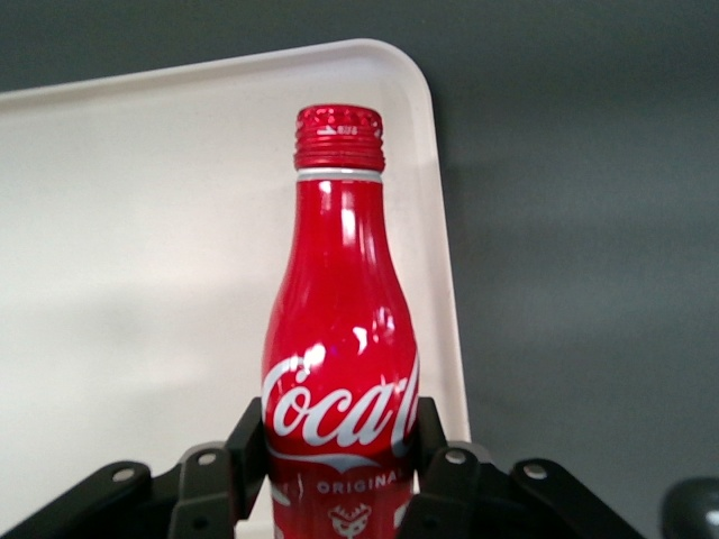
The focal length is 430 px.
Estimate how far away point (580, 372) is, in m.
0.241
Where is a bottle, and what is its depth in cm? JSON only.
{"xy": [340, 367], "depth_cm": 11.7}
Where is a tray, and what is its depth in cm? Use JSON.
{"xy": [148, 182], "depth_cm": 23.2}
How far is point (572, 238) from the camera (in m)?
0.232
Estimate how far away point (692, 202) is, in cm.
22.9
